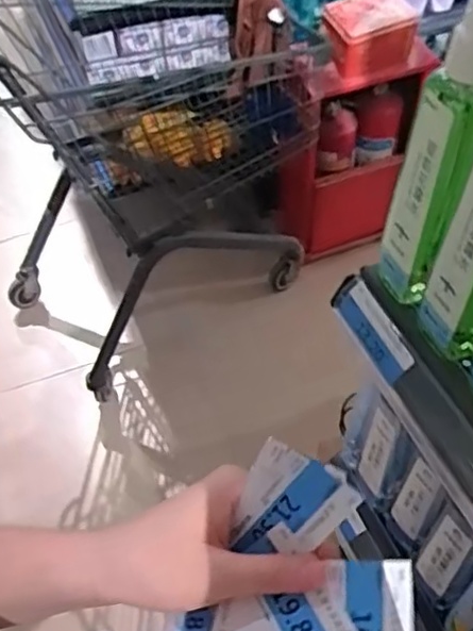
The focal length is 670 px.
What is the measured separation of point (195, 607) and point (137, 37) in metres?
1.66

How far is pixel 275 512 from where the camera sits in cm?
30.8

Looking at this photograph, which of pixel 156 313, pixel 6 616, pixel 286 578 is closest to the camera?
pixel 286 578

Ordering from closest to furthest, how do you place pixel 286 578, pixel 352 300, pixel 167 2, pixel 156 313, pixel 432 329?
1. pixel 286 578
2. pixel 432 329
3. pixel 352 300
4. pixel 167 2
5. pixel 156 313

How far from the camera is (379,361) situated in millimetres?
471

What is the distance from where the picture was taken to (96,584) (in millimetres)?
298

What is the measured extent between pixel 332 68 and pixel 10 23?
27.93 inches

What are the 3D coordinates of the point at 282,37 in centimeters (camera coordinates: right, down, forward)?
(10.5, -62.9, 170.8)

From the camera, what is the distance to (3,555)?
31.4cm

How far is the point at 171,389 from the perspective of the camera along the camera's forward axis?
72.91 inches

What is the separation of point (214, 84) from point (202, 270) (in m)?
0.49

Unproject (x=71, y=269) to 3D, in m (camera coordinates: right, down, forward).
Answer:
(-0.506, -0.127, 2.099)

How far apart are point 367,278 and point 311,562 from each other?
255 mm

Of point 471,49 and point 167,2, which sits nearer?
point 471,49

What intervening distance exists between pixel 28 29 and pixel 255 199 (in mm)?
688

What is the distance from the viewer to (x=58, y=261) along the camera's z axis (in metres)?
2.10

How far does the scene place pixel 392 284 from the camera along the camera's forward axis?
19.02 inches

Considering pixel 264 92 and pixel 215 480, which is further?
pixel 264 92

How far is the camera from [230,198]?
1.94m

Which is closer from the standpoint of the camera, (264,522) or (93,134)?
(264,522)

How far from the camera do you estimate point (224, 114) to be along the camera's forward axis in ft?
5.92

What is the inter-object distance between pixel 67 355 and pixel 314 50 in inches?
37.51

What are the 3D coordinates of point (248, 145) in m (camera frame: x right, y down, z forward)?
(0.028, -0.408, 1.774)
